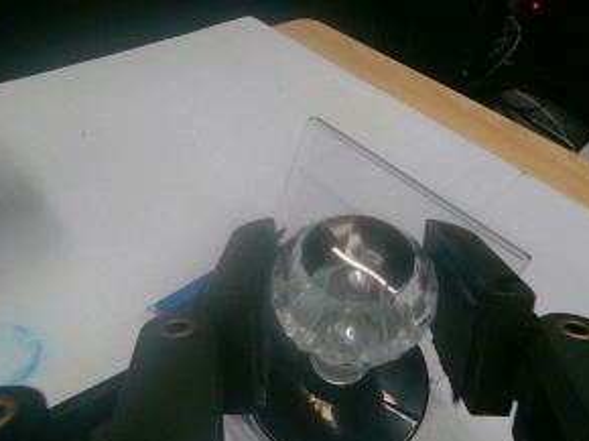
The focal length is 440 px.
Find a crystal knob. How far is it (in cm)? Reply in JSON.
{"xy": [354, 281], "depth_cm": 8.5}
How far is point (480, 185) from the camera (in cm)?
35.9
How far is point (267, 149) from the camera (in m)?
0.376
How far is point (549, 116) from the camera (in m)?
1.727
